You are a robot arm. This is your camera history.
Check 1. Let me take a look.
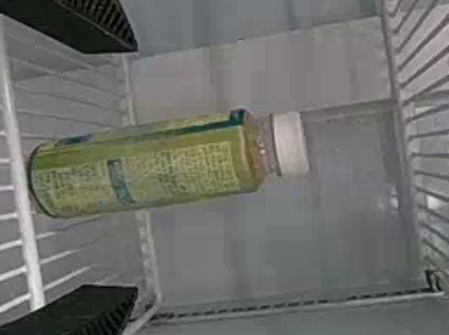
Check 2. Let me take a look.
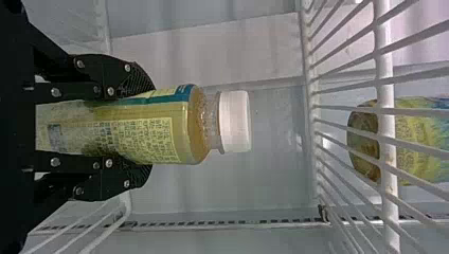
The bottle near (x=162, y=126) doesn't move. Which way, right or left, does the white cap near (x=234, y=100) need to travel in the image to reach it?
Left
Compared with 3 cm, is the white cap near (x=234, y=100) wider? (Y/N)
N
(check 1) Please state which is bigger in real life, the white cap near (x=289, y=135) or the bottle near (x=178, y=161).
The bottle
